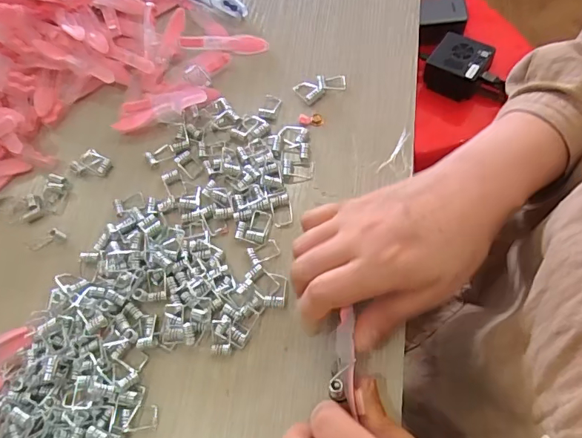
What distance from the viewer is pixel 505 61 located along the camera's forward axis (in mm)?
1084

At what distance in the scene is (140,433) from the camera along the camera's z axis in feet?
0.923

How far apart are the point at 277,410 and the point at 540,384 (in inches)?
5.73

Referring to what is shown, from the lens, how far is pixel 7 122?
0.373 metres

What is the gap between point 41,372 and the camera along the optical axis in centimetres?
29.5

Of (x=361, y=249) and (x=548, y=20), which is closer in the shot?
(x=361, y=249)

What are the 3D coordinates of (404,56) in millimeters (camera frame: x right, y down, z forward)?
(93, -133, 381)

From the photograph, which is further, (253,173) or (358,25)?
(358,25)

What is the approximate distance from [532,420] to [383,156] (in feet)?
0.638

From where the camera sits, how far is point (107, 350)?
301 millimetres

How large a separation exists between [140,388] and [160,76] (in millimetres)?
251

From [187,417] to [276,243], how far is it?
12.6cm

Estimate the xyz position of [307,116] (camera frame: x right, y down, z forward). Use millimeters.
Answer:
(13, -81, 368)

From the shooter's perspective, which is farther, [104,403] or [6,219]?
[6,219]

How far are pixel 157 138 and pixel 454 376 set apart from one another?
29.0 cm

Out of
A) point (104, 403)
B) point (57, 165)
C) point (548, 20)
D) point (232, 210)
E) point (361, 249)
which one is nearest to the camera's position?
point (361, 249)

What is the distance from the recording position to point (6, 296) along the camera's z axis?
1.123 feet

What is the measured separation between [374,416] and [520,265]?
0.147m

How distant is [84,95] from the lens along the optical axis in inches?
15.95

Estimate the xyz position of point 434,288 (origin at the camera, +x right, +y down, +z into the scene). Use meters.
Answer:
(0.079, 0.038, 0.252)

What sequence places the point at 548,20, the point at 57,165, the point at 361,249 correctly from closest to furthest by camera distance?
the point at 361,249 → the point at 57,165 → the point at 548,20

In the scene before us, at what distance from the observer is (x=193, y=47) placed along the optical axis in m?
0.414

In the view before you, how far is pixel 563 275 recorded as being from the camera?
0.720ft
